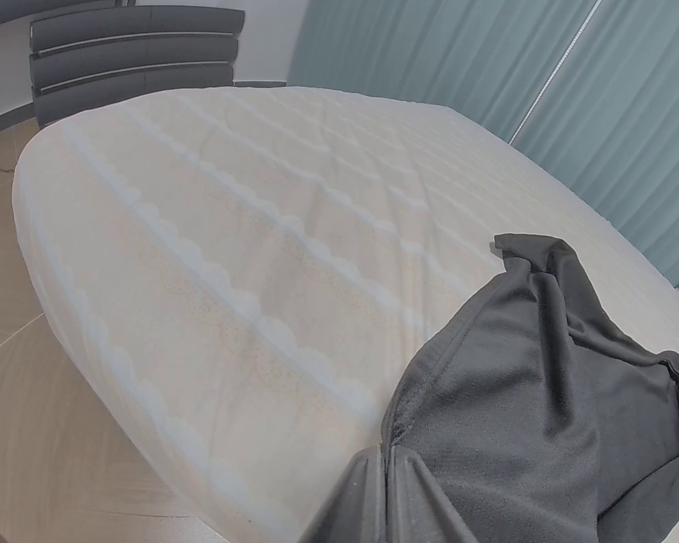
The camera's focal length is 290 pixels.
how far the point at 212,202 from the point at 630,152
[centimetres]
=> 175.8 centimetres.
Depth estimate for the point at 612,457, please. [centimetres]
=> 13.9 centimetres.
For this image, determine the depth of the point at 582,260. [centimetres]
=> 40.5 centimetres.
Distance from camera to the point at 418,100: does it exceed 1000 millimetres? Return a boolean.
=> True
